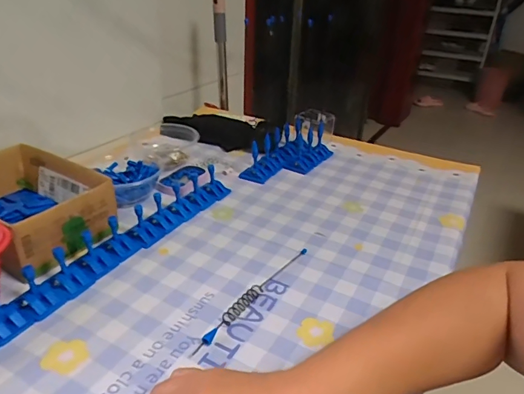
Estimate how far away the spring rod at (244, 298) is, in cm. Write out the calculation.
Opposite edges: (189, 356), (303, 248)
True span ≈ 16.3 cm
Apparent span = sqrt((303 - 189)^2 + (356 - 248)^2) = 157 px
Focal length ≈ 430 px
Depth = focal length * true span / apparent span = 430 * 16.3 / 157 = 44.6 cm
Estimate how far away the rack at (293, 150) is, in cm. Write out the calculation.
Opposite edges: (238, 175), (322, 138)
True span ≈ 15.6 cm
Apparent span = sqrt((322 - 238)^2 + (175 - 138)^2) = 92 px
Depth = focal length * true span / apparent span = 430 * 15.6 / 92 = 72.9 cm
